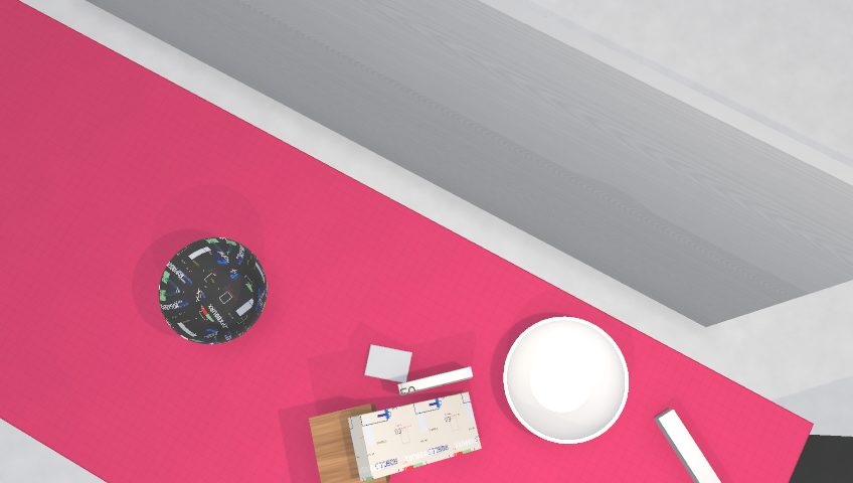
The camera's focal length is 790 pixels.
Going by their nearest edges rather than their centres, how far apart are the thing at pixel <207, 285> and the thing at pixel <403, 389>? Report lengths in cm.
19

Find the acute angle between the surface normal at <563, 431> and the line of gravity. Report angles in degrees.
50

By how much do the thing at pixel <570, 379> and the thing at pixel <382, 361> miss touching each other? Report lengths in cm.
12

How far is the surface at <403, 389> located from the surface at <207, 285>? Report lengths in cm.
30

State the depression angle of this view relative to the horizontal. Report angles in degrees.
77

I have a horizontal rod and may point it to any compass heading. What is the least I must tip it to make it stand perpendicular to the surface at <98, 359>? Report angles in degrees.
90

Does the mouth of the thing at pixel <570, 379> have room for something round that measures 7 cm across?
Yes

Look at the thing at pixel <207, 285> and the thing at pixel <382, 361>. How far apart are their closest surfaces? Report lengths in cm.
15

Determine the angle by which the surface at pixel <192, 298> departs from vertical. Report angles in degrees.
33

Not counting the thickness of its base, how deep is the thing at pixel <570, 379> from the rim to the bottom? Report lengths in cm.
4

